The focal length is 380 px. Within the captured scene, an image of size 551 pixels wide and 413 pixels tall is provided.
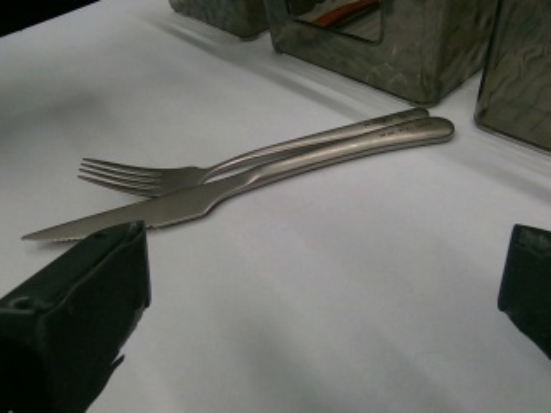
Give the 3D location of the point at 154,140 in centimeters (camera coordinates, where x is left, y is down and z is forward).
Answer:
(7.9, -4.3, 24.7)

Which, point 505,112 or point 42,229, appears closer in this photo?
point 505,112

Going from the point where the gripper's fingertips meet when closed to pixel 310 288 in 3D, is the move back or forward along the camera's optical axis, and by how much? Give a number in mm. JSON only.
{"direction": "forward", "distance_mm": 38}

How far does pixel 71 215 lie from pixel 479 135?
0.22 meters

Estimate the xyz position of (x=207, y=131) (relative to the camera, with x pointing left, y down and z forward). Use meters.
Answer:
(0.043, -0.048, 0.242)

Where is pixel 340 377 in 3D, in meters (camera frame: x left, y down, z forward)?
(-0.022, 0.058, 0.125)

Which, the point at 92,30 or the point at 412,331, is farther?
the point at 92,30

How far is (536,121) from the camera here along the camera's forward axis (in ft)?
0.56

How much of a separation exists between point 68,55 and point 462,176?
1.276 feet

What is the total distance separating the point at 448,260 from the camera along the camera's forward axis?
14.6 centimetres

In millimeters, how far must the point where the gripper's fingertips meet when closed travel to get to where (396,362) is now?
56

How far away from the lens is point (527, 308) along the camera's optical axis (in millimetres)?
72

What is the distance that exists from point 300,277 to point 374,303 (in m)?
0.03

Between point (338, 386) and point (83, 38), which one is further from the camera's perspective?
point (83, 38)

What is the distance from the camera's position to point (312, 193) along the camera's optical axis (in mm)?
186

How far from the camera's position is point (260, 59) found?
11.62 inches

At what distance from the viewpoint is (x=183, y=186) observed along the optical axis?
20.5 centimetres

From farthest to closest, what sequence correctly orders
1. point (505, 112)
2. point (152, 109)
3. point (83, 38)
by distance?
point (83, 38) > point (152, 109) > point (505, 112)

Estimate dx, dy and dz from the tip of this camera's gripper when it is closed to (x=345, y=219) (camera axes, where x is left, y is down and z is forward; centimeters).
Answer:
(-2.0, -0.1, 5.9)

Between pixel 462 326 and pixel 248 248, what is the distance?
91mm

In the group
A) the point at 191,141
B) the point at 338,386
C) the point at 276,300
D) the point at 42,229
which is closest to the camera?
the point at 338,386

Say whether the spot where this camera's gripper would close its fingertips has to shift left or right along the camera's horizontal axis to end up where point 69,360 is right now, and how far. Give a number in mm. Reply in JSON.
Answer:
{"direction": "left", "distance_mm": 45}

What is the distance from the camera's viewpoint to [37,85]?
347mm

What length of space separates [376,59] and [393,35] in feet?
0.07

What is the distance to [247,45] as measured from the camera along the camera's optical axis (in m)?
0.32

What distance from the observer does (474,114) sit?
19.5 centimetres
